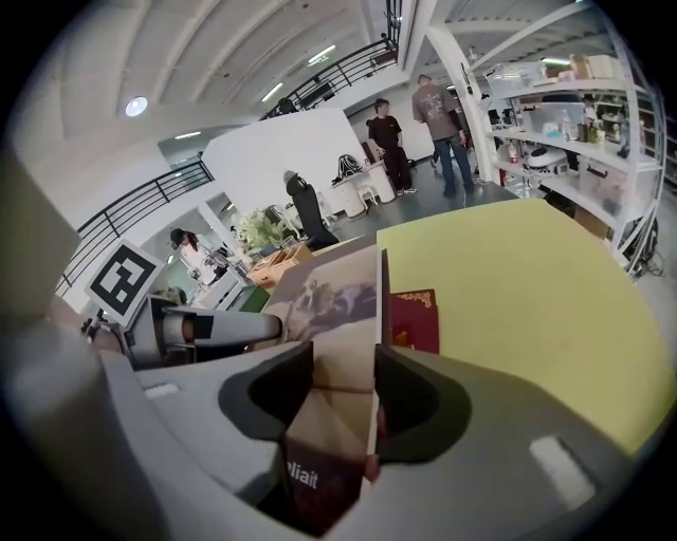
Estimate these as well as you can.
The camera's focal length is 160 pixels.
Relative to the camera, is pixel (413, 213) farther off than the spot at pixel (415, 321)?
yep
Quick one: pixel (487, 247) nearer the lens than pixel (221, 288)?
yep
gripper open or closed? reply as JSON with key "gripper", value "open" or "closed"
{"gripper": "open"}
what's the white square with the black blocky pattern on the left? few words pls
a fiducial marker tag
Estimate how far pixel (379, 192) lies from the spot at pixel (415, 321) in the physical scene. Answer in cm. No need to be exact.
~314 centimeters
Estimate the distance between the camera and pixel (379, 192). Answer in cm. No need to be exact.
~291 centimeters
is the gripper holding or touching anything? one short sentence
It has a book or box with a picture on its cover between its jaws.
